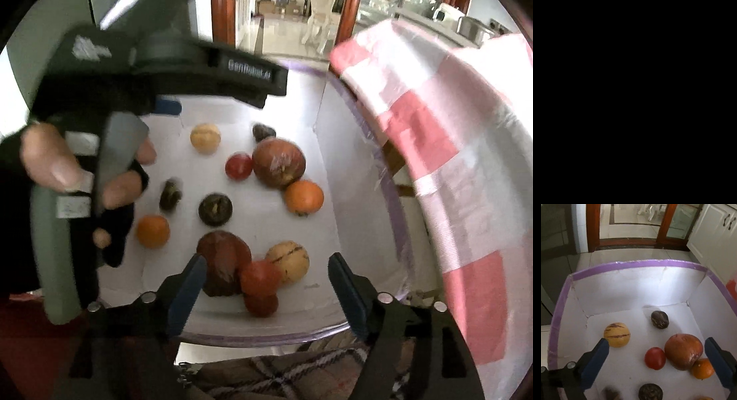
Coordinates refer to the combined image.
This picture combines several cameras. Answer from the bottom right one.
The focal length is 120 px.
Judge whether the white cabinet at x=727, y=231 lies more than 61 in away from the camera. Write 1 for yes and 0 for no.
0

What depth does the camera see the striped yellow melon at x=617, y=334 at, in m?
Estimated at 0.184 m.

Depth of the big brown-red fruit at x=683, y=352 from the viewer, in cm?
About 16.2 cm.

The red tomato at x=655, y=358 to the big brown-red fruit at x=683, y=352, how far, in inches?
My estimate is 1.8 in.

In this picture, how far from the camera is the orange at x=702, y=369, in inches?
It's roughly 6.5 in from the lens.

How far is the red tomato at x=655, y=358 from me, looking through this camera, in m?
The depth is 0.177 m.

